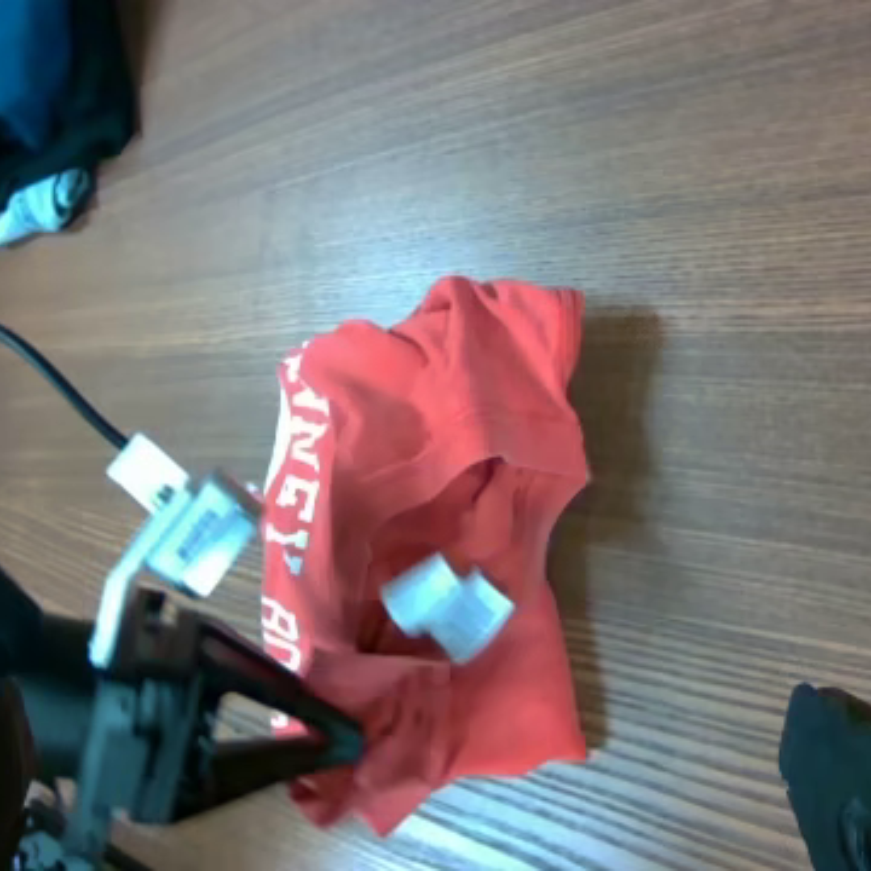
> Is the red fabric at (427, 463) within a radius of 110 mm around the gripper fingertips? (Y/N)
N
